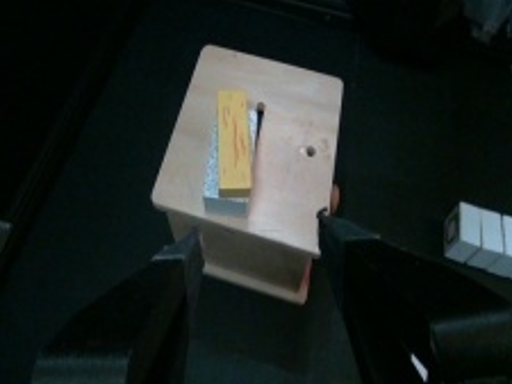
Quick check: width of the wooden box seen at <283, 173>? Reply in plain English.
Roughly 0.146 meters.
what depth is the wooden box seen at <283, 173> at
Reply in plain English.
I'd estimate 0.314 meters.
